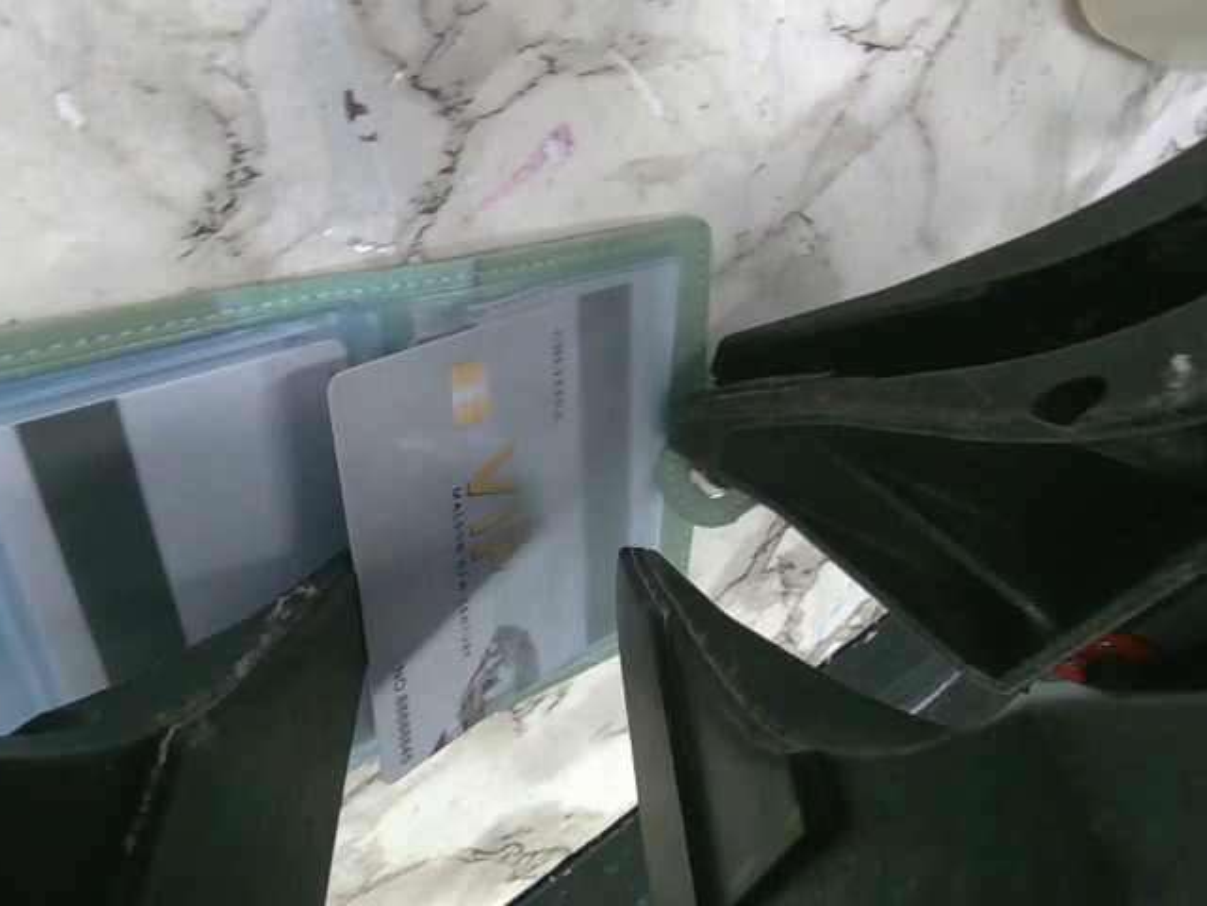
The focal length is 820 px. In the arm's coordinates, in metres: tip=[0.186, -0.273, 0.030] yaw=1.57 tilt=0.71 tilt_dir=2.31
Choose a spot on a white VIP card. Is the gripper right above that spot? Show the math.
White VIP card: pixel (459, 419)
Spot straight below the gripper: (466, 540)
Error right in the picture ≈ -0.001 m
Error up in the picture ≈ 0.025 m
Picture right, in the arm's axes = (cos(yaw), sin(yaw)) = (cos(1.57), sin(1.57)) = (0.001, 1.000)
Picture up, in the arm's axes = (-sin(yaw), cos(yaw)) = (-1.000, 0.001)
Move = error right × picture right + error up × picture up = -0.001 × (0.001, 1.000) + 0.025 × (-1.000, 0.001) = (-0.025, -0.001) m
Goal = tip + move = (0.186, -0.273) + (-0.025, -0.001) = (0.161, -0.274) m
Length of the move = √((-0.025)² + (-0.001)²) = 0.025 m
Lined up (within 0.02 m)? 0.025 ≥ 0.02, so no
